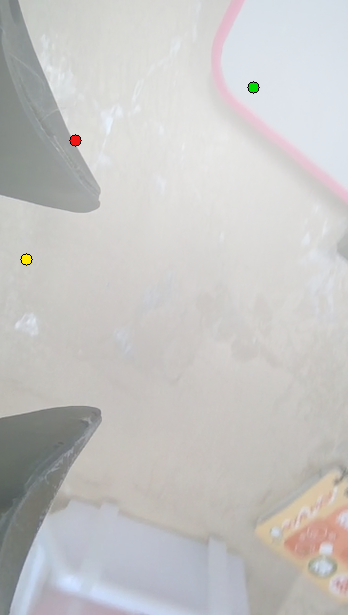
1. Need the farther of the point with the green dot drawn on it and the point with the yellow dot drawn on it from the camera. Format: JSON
{"value": "point with the yellow dot drawn on it"}
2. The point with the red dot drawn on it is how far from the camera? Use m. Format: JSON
{"value_m": 0.258}
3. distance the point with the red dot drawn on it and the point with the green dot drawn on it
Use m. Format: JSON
{"value_m": 0.111}
